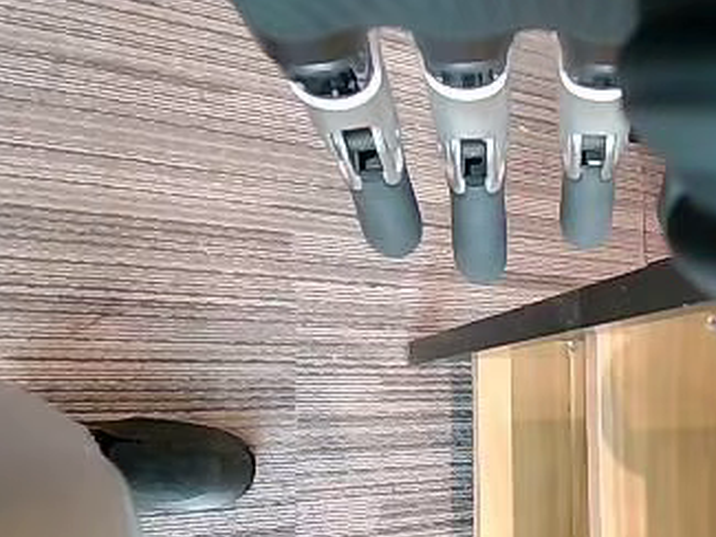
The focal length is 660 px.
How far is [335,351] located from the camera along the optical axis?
59.2 centimetres

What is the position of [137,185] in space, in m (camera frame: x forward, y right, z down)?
(0.579, -0.162, -0.060)

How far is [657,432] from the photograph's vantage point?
327mm

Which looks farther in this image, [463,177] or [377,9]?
[463,177]

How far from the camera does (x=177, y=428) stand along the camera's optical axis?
529 mm

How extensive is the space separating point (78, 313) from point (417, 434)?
28.1cm

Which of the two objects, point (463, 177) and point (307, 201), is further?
point (307, 201)

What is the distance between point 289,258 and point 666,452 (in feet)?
1.196

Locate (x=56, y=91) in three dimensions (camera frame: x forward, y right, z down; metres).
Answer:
(0.577, -0.213, -0.126)

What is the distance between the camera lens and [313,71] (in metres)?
0.117

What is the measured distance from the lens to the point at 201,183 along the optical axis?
1.935 feet

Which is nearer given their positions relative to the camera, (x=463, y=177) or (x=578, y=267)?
(x=463, y=177)

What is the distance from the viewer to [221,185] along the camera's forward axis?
59.4cm

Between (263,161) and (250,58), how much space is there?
0.282ft

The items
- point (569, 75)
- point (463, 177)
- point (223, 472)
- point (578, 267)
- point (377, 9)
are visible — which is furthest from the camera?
point (578, 267)

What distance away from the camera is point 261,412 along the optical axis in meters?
0.568

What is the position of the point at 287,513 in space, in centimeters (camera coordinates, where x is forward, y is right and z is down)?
(55.8, -5.8, 20.3)

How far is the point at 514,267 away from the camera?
2.137 feet

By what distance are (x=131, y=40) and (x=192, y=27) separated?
4.8cm

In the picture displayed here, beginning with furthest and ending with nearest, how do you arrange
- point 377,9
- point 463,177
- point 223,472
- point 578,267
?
point 578,267 → point 223,472 → point 463,177 → point 377,9

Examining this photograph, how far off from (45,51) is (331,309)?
0.905 ft

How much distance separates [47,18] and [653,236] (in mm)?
576

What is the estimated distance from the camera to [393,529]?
0.575m
